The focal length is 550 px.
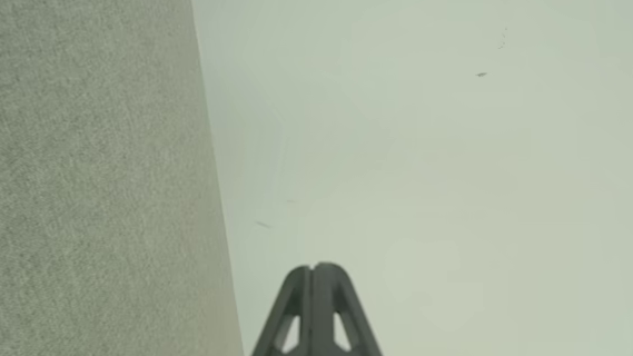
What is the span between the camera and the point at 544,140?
483 mm

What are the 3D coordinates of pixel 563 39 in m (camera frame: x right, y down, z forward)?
(0.202, -0.112, 0.466)

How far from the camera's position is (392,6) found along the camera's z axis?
17.80 inches

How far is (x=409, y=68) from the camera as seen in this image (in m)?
0.461

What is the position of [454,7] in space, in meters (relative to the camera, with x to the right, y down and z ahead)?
(0.108, -0.132, 0.452)

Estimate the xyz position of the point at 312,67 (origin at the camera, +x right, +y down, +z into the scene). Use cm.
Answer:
(-0.4, -9.0, 46.9)

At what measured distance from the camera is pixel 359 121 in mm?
475

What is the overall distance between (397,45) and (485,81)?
0.079 meters

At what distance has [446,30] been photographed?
0.454 meters

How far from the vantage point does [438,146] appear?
476mm

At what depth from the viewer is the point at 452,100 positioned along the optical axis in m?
0.466

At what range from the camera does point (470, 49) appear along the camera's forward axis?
45.7 centimetres

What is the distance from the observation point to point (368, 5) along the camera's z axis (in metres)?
0.453
